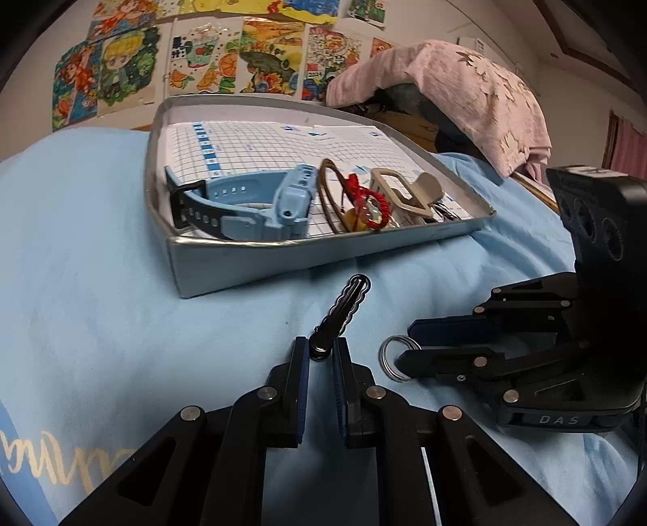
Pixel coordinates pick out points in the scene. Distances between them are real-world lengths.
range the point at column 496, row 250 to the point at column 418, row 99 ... 0.520 m
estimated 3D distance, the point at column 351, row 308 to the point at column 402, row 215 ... 0.080 m
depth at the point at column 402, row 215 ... 0.161 m
